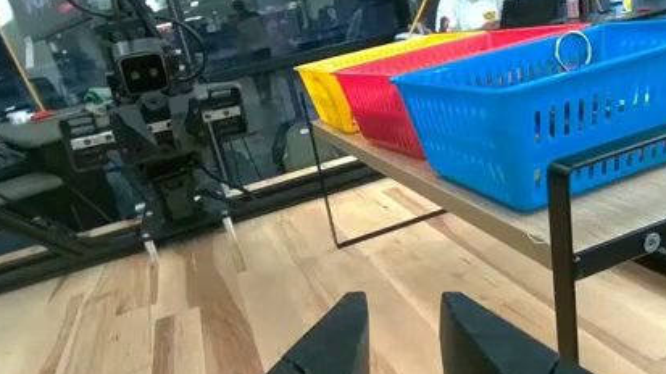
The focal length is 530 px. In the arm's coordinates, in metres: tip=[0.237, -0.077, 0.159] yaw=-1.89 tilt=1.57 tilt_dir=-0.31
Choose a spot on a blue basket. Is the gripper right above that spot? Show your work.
Blue basket: pixel (508, 113)
Where the gripper would land: below the image
Error right in the image: about 0.047 m
Error up in the image: about 0.104 m
Image right, in the arm's axes = (cos(yaw), sin(yaw)) = (cos(-1.89), sin(-1.89)) = (-0.314, -0.949)
Image up, in the arm's axes = (-sin(yaw), cos(yaw)) = (0.949, -0.314)
Move = error right * image right + error up * image up = 0.047 * (-0.314, -0.949) + 0.104 * (0.949, -0.314) = (0.084, -0.077) m
Target = tip + move = (0.237, -0.077) + (0.084, -0.077) = (0.321, -0.154) m
Distance to move = sqrt(0.084^2 + (-0.077)^2) = 0.114 m
Lined up (within 0.02 m)? 0.114 >= 0.02, so no
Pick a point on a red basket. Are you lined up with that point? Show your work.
Red basket: pixel (376, 105)
Where the gripper would land: below the image
Error right in the image: about -0.003 m
Error up in the image: about 0.268 m
Image right, in the arm's axes = (cos(yaw), sin(yaw)) = (cos(-1.89), sin(-1.89)) = (-0.314, -0.949)
Image up, in the arm's axes = (-sin(yaw), cos(yaw)) = (0.949, -0.314)
Move = error right * image right + error up * image up = -0.003 * (-0.314, -0.949) + 0.268 * (0.949, -0.314) = (0.255, -0.081) m
Target = tip + move = (0.237, -0.077) + (0.255, -0.081) = (0.492, -0.158) m
Distance to move = sqrt(0.255^2 + (-0.081)^2) = 0.268 m
Lined up (within 0.02 m)? 0.268 >= 0.02, so no
